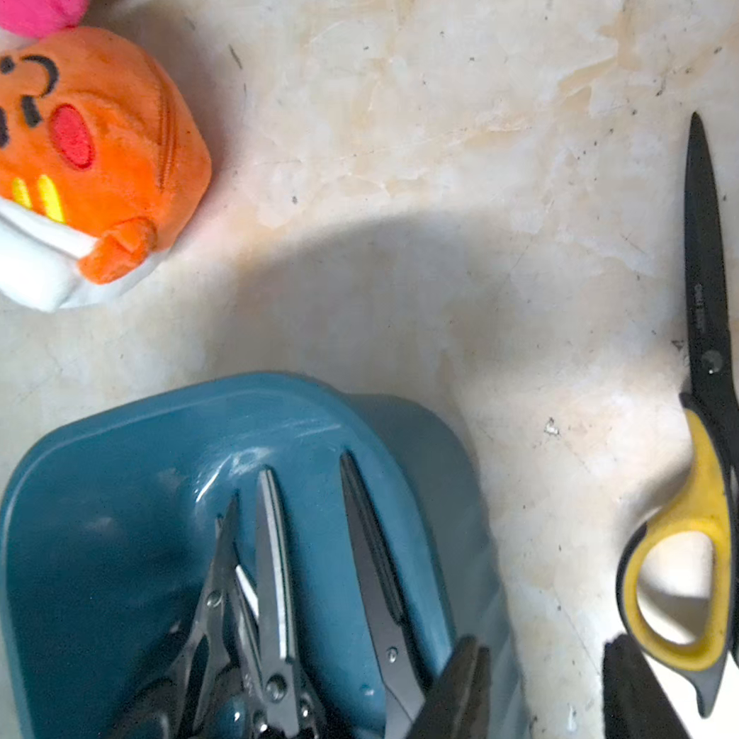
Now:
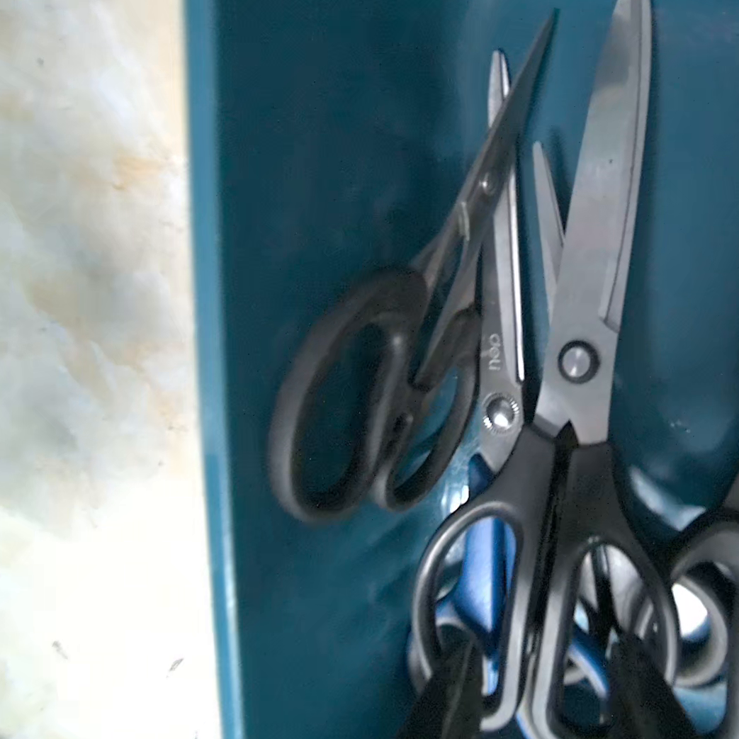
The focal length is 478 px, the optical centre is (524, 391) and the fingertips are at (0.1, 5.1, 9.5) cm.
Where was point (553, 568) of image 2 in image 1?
out of view
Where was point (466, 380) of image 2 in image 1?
[242, 703]
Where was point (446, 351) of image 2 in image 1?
[213, 699]
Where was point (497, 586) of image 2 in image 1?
out of view
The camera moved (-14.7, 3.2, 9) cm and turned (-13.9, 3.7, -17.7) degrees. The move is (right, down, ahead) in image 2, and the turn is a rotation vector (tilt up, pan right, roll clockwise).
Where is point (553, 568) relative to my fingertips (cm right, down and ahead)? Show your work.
Same point in image 1: out of view, so can't triangulate
Estimated depth ~ 11.1 cm
Right of the camera ~ 0.7 cm
Down from the camera ~ 3.8 cm
Offset = (right, down, depth) - fingertips = (0.7, 3.8, 11.1) - (0.1, 5.1, 9.5) = (0.6, -1.3, 1.6) cm
Between the fingers? no
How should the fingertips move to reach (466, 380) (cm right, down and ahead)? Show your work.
Same point in image 1: (242, 703)
Lens distortion: small
With the camera's turn undone = (242, 703) rotated by (13.9, -3.7, 17.7) degrees = (168, 474)
Parallax in x = 168 - 466 = -298 px
Pixels from centre = 168 - 524 = -356 px
Depth = (focal length * move right - pixels from centre * move ahead) / parallax = (478 * (-14.7) - (-356) * 9) / (-298) = (-7026.6 - (-3204)) / (-298) = -3822.6 / (-298) = 12.8 cm
Right of the camera = (x - centre x) * depth / focal length = (466 - 524) * 12.8 / 478 = -1.6 cm
Down from the camera = (y - centre y) * depth / focal length = (380 - 391) * 12.8 / 478 = -0.3 cm
Offset = (right, down, depth) - fingertips = (-1.6, -0.3, 12.8) - (0.1, 5.1, 9.5) = (-1.7, -5.4, 3.3) cm
Between the fingers? no
